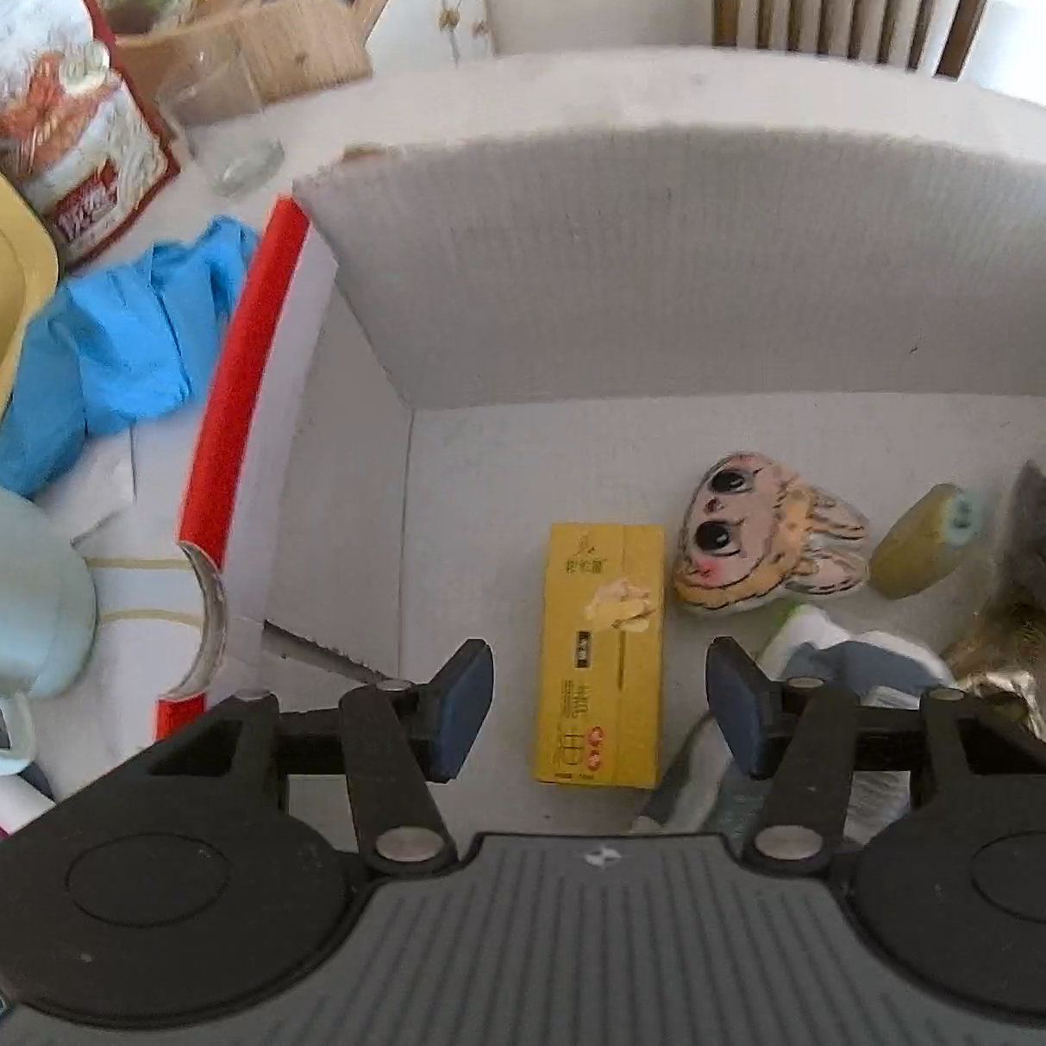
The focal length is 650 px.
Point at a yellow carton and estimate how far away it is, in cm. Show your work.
Position in the image: (604, 573)
Edges: (595, 785), (608, 524)
Apparent size = √((608 − 595)² + (785 − 524)²) = 261 px
Physical size ≈ 6.9 cm
Depth = focal length × physical size / apparent size = 650 × 6.9 / 261 = 17.2 cm
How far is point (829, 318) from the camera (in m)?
0.19
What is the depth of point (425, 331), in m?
0.19
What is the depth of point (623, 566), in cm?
17.0
